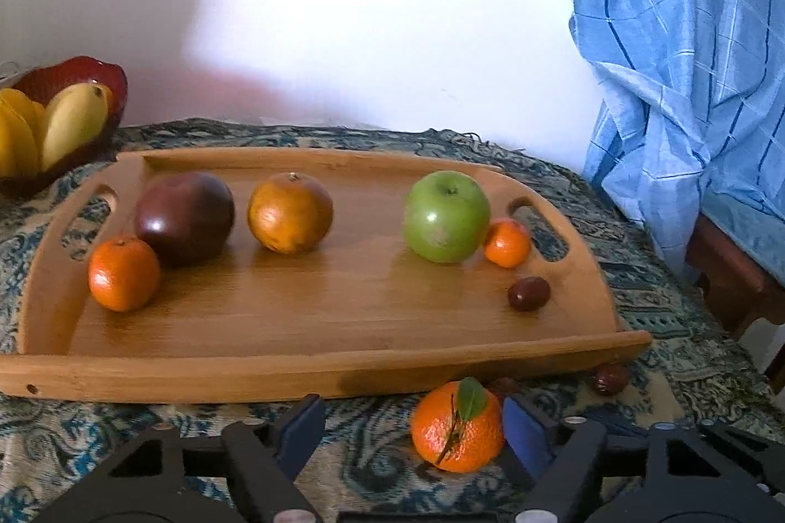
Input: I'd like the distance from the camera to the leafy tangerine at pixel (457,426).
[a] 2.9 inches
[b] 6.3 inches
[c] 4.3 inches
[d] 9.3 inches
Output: b
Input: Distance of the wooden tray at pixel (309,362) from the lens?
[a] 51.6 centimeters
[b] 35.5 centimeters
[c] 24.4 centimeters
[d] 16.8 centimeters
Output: d
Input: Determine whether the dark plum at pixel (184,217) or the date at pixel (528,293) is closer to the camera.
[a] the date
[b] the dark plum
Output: b
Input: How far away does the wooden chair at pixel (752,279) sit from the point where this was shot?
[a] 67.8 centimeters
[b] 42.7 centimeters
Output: b
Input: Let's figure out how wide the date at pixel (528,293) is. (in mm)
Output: 21 millimeters
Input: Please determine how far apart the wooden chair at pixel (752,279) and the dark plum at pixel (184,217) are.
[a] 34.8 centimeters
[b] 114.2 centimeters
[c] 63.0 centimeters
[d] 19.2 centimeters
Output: c
